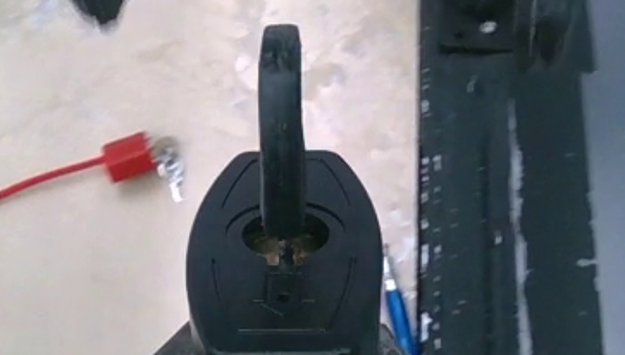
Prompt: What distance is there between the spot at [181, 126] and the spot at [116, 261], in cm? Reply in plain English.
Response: The distance separating the spot at [181, 126] and the spot at [116, 261] is roughly 10.5 cm.

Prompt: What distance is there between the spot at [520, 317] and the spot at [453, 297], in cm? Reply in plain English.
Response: The distance separating the spot at [520, 317] and the spot at [453, 297] is roughly 4.3 cm.

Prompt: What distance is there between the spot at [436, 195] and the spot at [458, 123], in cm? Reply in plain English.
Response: The distance separating the spot at [436, 195] and the spot at [458, 123] is roughly 5.8 cm.

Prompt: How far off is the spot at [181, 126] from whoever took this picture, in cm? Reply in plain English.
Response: From the viewpoint of this photo, the spot at [181, 126] is 52.3 cm away.

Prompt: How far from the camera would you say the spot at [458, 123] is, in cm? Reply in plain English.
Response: Looking through the camera, the spot at [458, 123] is about 51.4 cm away.

